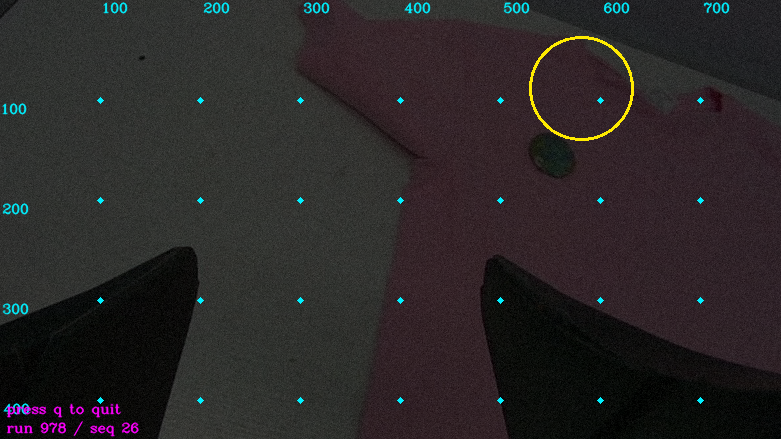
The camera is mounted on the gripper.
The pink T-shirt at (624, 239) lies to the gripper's right.
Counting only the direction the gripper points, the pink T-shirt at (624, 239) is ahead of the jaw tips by seventeen centimetres.
